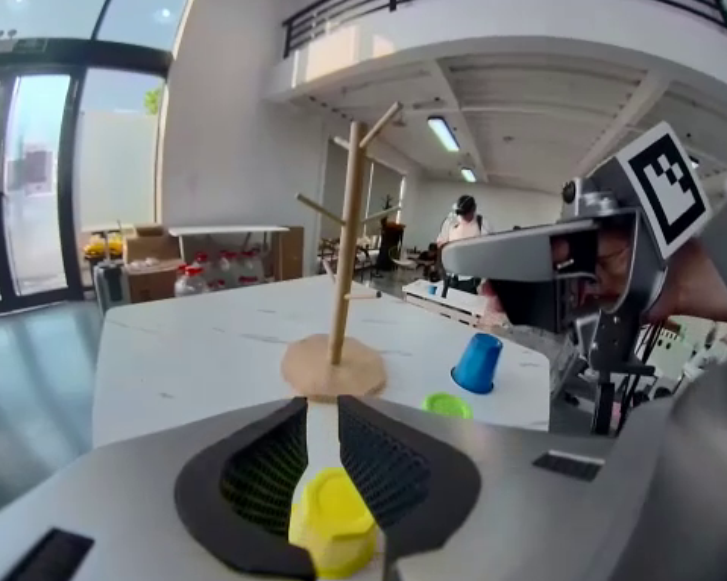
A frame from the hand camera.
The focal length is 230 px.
Query: Give the range difference of the surface at x=412, y=134 relative to the surface at x=182, y=164. I need it in metres. Answer in JSON.
Result: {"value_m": 2.01}
Query: Give me the depth of the mug tree @ x=342, y=276. I need it in metres. Answer in JSON.
Result: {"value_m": 0.29}
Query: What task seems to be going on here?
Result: Handling cups near a wooden rack
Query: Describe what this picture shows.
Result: A gripper camera looks over a white table holding a wooden stand with pegs and some colourful cups, in a bright room with another gripper at the right and a person in the background.
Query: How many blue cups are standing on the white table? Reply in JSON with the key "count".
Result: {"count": 1}
